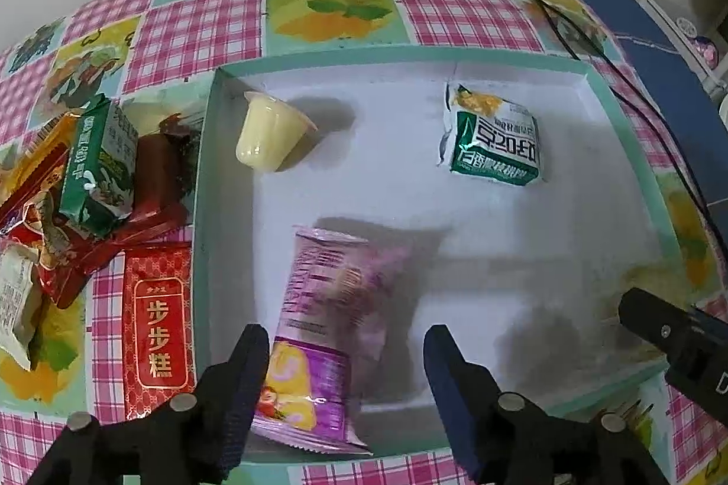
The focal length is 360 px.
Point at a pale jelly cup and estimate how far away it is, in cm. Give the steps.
Position in the image: (274, 126)
Opposite edges: (251, 167), (285, 102)
Apparent size = √((285 − 251)² + (167 − 102)²) = 73 px
Physical size ≈ 4.0 cm
Depth = focal length × physical size / apparent size = 360 × 4.0 / 73 = 19.7 cm
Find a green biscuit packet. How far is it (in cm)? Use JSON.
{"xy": [491, 137], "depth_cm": 18.8}
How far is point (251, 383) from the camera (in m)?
0.093
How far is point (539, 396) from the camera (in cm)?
16.6
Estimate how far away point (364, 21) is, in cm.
25.9
